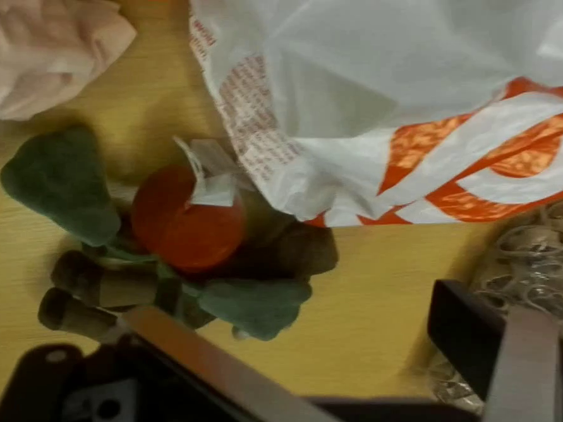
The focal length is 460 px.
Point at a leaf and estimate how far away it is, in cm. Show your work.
Pixel: (64, 183)
Opposite edges: (41, 135), (69, 232)
Size in the image = sqrt((69 - 41)^2 + (232 - 135)^2) = 101 px
Real size ≈ 6.2 cm
Depth = focal length * real size / size in the image = 460 * 6.2 / 101 = 28.2 cm
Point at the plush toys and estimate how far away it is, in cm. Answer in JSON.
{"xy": [187, 240], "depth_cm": 28.5}
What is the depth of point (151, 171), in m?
0.327
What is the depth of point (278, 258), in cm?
32.7
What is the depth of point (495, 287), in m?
0.403
